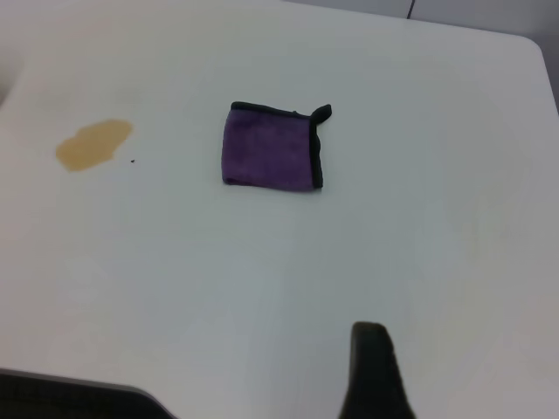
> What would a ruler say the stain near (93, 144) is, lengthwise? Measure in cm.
9.0
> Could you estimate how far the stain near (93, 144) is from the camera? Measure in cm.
60.5
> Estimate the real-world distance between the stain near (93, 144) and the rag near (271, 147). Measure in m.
0.201
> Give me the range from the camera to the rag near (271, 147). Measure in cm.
60.7
